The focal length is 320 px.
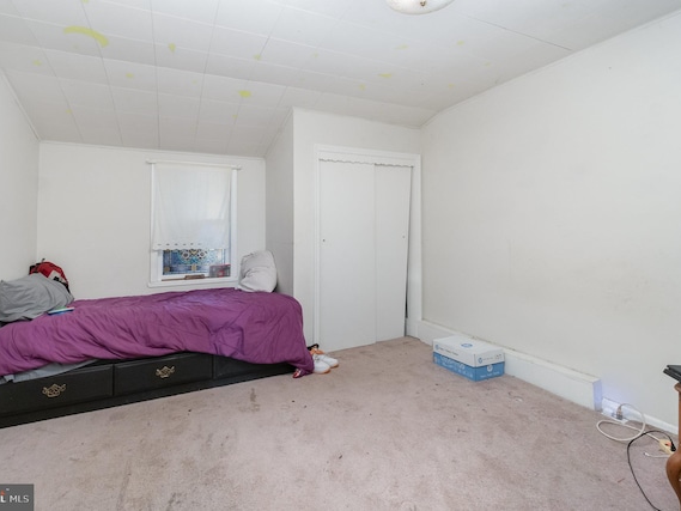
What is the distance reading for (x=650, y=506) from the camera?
1.32 metres

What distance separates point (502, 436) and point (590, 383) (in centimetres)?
77

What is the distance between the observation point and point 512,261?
104 inches

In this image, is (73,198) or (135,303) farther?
(73,198)

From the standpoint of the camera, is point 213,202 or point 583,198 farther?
point 213,202

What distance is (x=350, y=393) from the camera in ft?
7.61

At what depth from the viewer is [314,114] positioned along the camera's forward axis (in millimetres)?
3057

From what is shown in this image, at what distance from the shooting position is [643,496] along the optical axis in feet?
4.53

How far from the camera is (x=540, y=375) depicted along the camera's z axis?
2.39 meters

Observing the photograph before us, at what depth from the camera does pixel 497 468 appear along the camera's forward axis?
155 centimetres

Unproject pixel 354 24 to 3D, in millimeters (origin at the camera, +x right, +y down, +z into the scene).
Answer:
(83, -1362, 1902)

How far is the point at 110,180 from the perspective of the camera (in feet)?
10.9

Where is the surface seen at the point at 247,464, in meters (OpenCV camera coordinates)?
(-0.46, 1.02, 1.57)

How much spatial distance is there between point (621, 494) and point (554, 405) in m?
0.78

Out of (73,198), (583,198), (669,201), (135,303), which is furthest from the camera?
(73,198)

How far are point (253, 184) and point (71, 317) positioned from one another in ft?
7.61

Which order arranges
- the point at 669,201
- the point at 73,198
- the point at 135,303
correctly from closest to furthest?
1. the point at 669,201
2. the point at 135,303
3. the point at 73,198

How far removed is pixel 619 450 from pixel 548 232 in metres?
1.37

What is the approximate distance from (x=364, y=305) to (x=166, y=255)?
88.9 inches

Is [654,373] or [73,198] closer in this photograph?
[654,373]

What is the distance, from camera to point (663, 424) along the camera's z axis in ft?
6.05

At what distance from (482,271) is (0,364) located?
3454 millimetres

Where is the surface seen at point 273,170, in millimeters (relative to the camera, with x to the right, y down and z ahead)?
(-757, -956, 3607)
